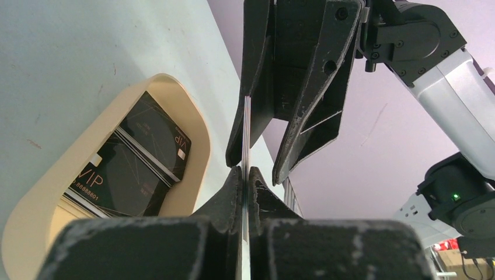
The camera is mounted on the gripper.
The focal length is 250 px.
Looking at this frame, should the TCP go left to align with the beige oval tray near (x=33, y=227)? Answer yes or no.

yes

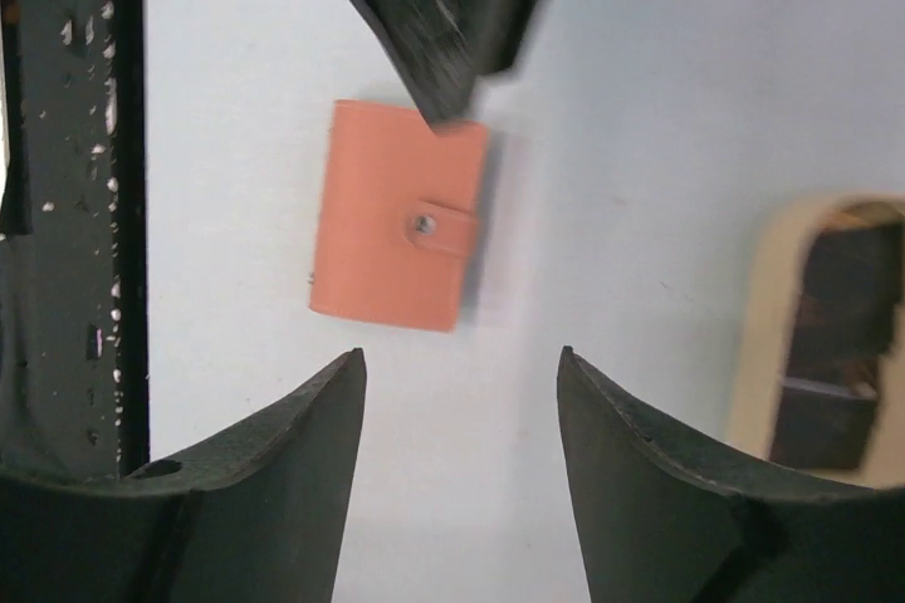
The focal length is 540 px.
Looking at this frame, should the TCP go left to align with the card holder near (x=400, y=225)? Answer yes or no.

yes

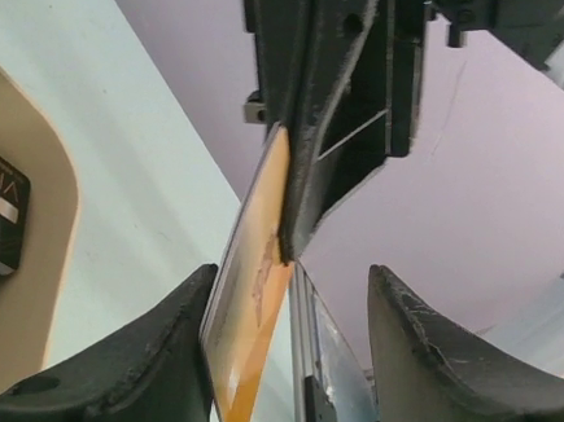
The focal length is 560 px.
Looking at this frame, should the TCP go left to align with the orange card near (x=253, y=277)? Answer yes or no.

yes

